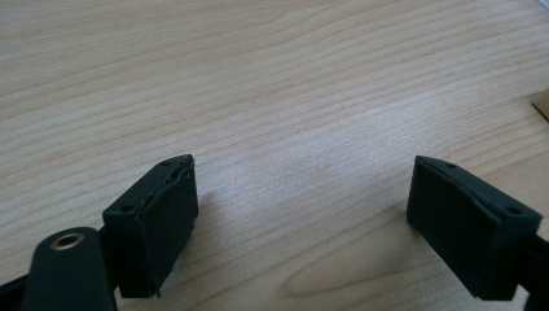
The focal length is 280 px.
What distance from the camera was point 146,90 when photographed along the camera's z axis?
0.440ft

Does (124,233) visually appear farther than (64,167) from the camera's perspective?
No

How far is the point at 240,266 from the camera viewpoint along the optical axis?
3.83 inches

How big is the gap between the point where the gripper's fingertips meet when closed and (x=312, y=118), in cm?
2.8

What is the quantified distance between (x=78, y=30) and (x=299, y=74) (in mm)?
127

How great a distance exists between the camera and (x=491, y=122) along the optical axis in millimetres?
123

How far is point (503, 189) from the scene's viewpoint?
4.24 inches

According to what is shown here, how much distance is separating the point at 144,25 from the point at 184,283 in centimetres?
13.9

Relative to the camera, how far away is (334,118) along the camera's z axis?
0.409 ft

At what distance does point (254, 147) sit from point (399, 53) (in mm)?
91

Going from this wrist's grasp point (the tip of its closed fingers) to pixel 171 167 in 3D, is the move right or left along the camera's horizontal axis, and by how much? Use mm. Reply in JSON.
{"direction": "left", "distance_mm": 40}

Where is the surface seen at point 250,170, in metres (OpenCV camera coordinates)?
(-0.010, 0.006, 0.114)

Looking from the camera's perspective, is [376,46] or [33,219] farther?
[376,46]

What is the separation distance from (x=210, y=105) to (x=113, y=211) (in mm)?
76

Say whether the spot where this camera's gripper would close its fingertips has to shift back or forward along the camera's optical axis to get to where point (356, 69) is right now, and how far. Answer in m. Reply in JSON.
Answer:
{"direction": "forward", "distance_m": 0.025}

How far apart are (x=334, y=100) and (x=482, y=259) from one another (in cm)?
8.4

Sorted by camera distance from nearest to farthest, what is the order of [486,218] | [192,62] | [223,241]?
[486,218], [223,241], [192,62]

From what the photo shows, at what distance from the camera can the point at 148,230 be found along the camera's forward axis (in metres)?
0.065

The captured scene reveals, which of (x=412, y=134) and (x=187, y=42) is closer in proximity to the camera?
(x=412, y=134)

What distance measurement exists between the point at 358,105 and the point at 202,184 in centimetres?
7.7

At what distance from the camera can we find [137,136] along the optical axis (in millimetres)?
122

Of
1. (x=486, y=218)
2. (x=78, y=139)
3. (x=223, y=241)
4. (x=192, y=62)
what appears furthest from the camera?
(x=192, y=62)

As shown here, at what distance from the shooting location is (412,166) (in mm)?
114

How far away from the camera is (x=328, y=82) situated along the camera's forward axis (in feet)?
0.442

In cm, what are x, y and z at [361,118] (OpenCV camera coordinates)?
(3.9, -1.6, 12.4)

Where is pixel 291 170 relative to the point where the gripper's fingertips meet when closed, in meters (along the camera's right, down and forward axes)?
(-0.003, -0.002, 0.000)

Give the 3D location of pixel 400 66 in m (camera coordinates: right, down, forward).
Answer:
(0.063, -0.044, 0.139)
